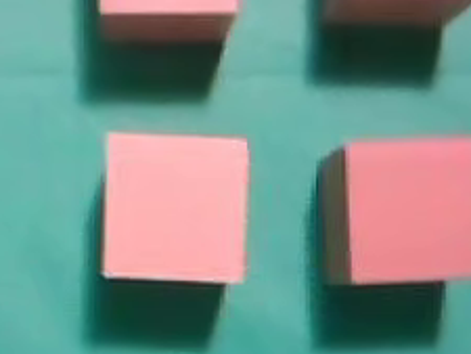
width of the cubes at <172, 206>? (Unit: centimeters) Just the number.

3.0

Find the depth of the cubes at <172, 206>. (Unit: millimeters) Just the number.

218

